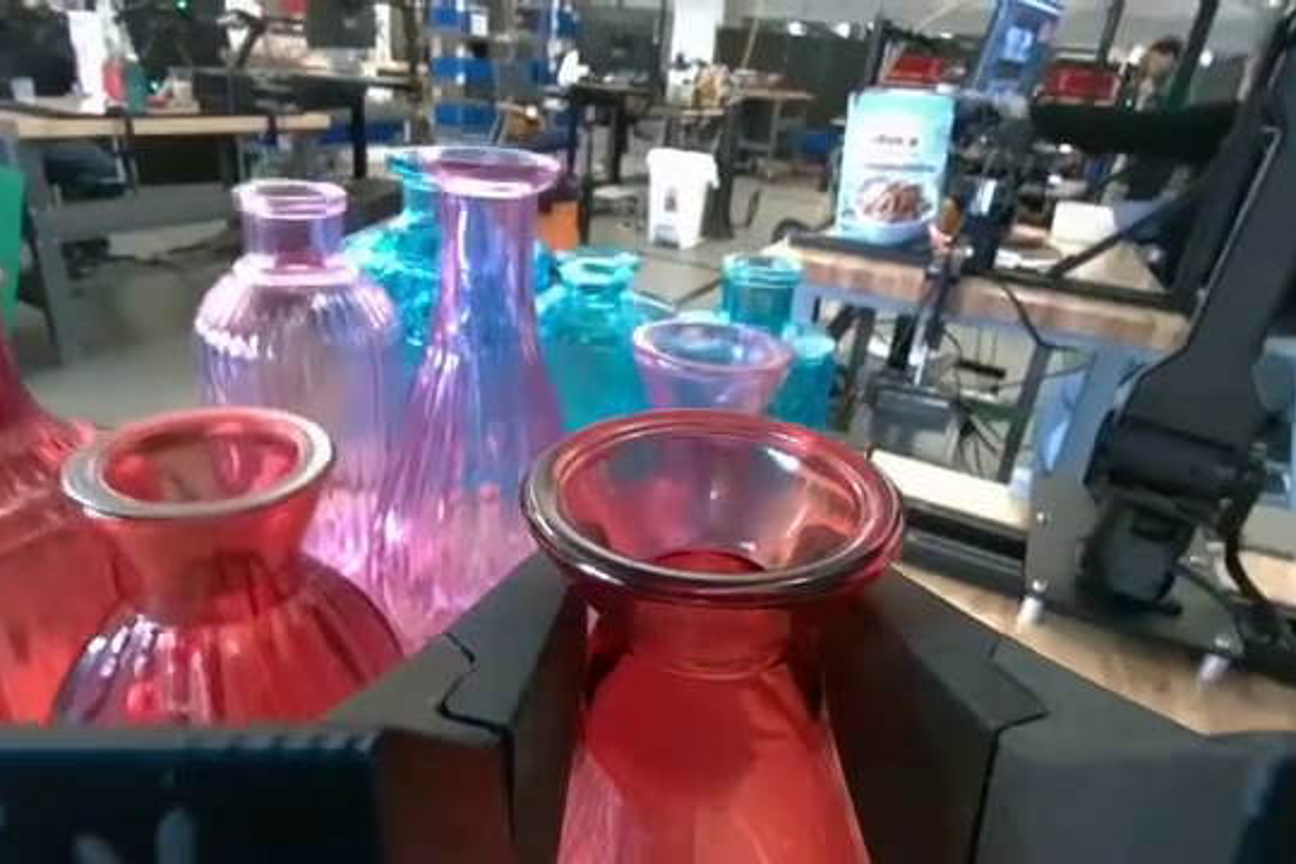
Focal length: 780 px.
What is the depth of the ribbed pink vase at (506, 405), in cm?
20.9
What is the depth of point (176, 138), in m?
3.13
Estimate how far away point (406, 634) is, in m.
0.21
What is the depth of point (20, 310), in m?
2.95
